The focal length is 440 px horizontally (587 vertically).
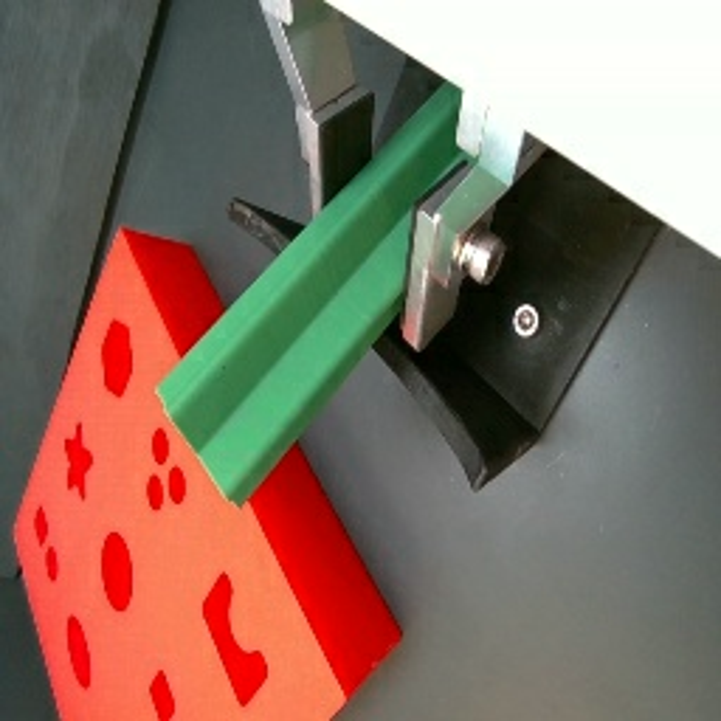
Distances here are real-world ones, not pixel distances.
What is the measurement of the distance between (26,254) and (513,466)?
14.99 inches

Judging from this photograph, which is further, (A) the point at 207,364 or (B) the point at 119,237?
(B) the point at 119,237

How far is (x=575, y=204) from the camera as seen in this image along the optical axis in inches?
6.42

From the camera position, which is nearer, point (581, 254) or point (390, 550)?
point (581, 254)

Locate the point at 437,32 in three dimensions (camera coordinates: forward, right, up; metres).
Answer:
(0.080, 0.016, 0.046)

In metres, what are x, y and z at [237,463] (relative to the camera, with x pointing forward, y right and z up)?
(0.119, -0.031, -0.020)

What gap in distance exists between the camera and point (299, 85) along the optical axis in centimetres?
13.0

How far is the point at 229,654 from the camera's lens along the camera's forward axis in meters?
0.214

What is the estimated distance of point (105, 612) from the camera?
268 mm

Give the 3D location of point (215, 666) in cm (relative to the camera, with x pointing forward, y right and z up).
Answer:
(21.2, -6.6, -11.0)

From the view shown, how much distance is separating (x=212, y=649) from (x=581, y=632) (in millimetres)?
165

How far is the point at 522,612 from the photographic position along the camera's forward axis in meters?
0.181

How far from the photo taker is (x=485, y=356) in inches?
7.16

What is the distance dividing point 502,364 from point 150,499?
19.3 cm

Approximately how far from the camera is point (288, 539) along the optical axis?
20.1 cm

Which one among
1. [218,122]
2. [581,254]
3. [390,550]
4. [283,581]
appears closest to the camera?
[581,254]

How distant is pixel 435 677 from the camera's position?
0.202 meters

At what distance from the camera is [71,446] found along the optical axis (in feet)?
0.987

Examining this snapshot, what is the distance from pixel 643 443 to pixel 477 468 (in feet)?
0.267

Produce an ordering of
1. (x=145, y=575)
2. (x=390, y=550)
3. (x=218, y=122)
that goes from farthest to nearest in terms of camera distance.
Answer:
(x=218, y=122) → (x=145, y=575) → (x=390, y=550)

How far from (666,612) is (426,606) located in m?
0.093

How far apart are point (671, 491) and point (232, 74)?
0.283 metres

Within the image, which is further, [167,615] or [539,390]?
[167,615]
